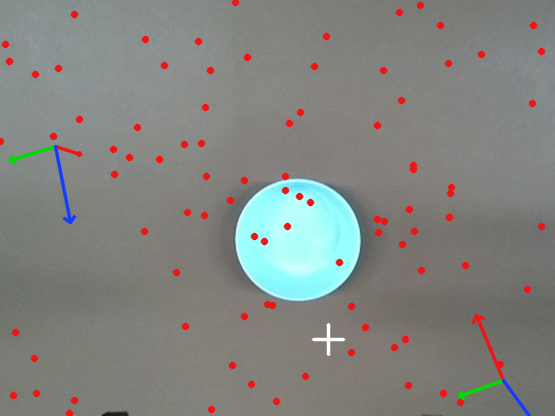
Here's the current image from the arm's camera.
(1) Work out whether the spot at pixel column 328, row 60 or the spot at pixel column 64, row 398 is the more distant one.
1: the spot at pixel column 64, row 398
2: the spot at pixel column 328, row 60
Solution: 1
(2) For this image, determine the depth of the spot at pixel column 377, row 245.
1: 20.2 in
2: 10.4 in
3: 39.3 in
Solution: 1
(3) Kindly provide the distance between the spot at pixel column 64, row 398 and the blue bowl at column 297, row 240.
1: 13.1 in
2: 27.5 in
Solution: 1
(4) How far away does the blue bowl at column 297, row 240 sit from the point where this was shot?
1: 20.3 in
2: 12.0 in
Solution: 1
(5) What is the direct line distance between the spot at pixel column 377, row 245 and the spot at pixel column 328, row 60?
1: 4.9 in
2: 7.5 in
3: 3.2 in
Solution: 2
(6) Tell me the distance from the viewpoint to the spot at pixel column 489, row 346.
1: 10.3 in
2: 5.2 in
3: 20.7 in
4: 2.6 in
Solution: 3
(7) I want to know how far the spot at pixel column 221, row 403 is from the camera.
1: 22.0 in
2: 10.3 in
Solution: 1
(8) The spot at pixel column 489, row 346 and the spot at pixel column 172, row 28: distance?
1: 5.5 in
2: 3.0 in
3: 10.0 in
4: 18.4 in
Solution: 4
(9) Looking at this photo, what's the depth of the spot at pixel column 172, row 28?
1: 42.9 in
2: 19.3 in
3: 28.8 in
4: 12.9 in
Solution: 2
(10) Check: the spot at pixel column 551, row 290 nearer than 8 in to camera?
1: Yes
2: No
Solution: 2
